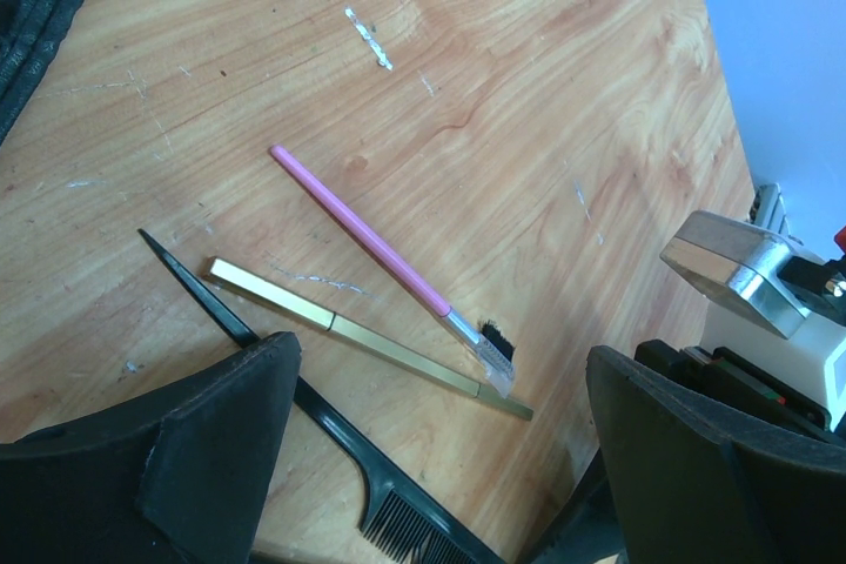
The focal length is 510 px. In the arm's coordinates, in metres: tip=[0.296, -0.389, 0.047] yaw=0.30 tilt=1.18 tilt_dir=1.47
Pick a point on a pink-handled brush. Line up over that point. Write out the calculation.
Pink-handled brush: pixel (501, 370)
Going straight down, the gripper lands at: (370, 350)
Error right in the image ≈ 0.067 m
Error up in the image ≈ -0.007 m
Image right, in the arm's axes = (cos(yaw), sin(yaw)) = (cos(0.30), sin(0.30)) = (0.955, 0.296)
Image up, in the arm's axes = (-sin(yaw), cos(yaw)) = (-0.296, 0.955)
Move = error right * image right + error up * image up = 0.067 * (0.955, 0.296) + (-0.007) * (-0.296, 0.955) = (0.066, 0.013) m
Goal = tip + move = (0.296, -0.389) + (0.066, 0.013) = (0.362, -0.376) m
Length of the move = sqrt(0.066^2 + 0.013^2) = 0.067 m
Lined up to begin with (within 0.02 m)? 0.067 >= 0.02, so no
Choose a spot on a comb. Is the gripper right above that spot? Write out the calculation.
Comb: pixel (407, 525)
Going straight down, the gripper lands at: (370, 350)
Error right in the image ≈ 0.022 m
Error up in the image ≈ -0.063 m
Image right, in the arm's axes = (cos(yaw), sin(yaw)) = (cos(0.30), sin(0.30)) = (0.955, 0.296)
Image up, in the arm's axes = (-sin(yaw), cos(yaw)) = (-0.296, 0.955)
Move = error right * image right + error up * image up = 0.022 * (0.955, 0.296) + (-0.063) * (-0.296, 0.955) = (0.040, -0.054) m
Goal = tip + move = (0.296, -0.389) + (0.040, -0.054) = (0.336, -0.443) m
Length of the move = sqrt(0.040^2 + (-0.054)^2) = 0.067 m
Lined up (within 0.02 m)? 0.067 >= 0.02, so no
